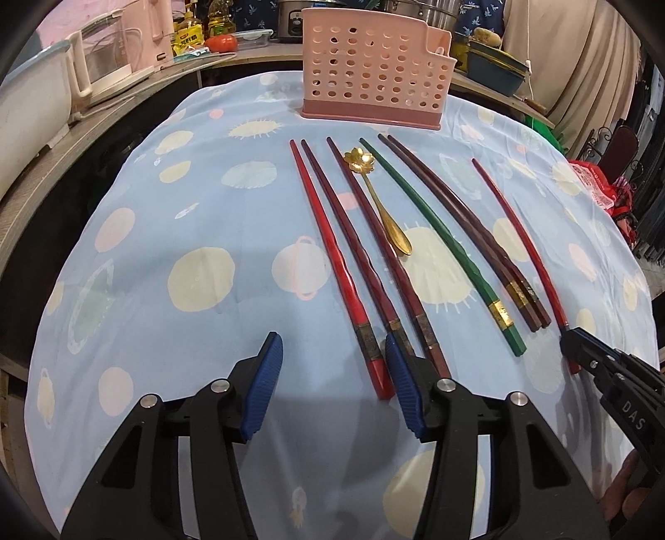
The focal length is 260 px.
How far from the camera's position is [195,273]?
0.141 meters

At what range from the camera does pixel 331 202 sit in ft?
0.597

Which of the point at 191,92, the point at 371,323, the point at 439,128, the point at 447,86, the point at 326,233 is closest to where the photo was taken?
the point at 371,323

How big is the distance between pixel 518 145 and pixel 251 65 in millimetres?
652

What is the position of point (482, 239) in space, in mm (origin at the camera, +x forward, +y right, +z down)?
(171, 114, -23)

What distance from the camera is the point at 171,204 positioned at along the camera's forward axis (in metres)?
0.173

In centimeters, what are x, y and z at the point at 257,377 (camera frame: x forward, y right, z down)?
(8.2, -2.7, 3.8)

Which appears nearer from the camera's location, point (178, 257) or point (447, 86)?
point (178, 257)

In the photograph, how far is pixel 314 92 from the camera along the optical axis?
10.00 inches

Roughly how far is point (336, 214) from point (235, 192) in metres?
0.082

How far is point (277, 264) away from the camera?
150 millimetres

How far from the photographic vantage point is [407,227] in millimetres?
174

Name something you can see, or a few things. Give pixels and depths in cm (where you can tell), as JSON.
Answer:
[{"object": "pink perforated basket", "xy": [374, 71], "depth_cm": 22.3}, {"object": "blue dotted cloth", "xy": [187, 207], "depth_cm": 17.1}, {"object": "gold spoon", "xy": [382, 207], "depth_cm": 18.3}, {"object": "pink kettle", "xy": [116, 54]}]

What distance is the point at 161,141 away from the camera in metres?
0.243

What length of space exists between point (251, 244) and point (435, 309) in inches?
4.70

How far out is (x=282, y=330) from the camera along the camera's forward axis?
0.127 metres

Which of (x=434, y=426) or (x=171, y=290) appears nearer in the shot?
(x=434, y=426)

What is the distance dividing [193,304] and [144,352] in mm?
42
